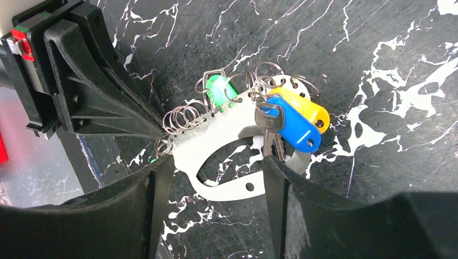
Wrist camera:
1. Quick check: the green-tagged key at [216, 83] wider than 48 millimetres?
no
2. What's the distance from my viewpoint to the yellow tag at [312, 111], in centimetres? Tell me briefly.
The depth of the yellow tag at [312, 111] is 15.2 centimetres.
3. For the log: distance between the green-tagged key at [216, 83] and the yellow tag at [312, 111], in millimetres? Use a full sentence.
The yellow tag at [312, 111] lies at a distance from the green-tagged key at [216, 83] of about 85 millimetres.
